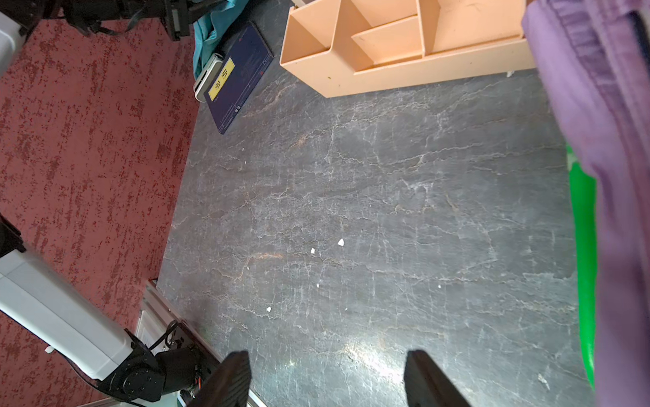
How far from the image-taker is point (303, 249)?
1.315ft

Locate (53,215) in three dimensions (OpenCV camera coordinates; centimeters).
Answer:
(-56.2, 2.3, 57.1)

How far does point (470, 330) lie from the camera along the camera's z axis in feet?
0.836

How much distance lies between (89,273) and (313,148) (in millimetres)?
604

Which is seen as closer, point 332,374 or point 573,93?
point 573,93

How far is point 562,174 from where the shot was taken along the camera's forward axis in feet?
0.768

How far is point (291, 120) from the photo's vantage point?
467 millimetres

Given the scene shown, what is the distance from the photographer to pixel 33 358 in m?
0.579

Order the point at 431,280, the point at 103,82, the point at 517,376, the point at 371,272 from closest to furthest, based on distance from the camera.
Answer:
the point at 517,376
the point at 431,280
the point at 371,272
the point at 103,82

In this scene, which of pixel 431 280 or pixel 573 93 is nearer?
pixel 573 93

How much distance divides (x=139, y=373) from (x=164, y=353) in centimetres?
6.9

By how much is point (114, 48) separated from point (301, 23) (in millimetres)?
515

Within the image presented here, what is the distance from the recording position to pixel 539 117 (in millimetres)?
251

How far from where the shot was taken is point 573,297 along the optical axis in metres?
0.216

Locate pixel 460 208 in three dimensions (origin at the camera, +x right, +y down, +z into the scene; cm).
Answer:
(13.4, 0.4, 27.9)

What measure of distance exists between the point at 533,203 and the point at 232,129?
52.2cm

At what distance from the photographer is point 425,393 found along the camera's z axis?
7.5cm

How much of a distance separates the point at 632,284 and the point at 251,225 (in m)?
0.453

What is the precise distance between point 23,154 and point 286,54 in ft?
1.861

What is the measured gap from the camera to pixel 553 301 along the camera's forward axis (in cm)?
22.3

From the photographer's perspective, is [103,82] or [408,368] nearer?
[408,368]

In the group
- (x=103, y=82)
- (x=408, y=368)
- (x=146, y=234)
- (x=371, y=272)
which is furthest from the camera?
(x=146, y=234)

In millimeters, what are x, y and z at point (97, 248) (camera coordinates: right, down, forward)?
(-522, 97, 633)
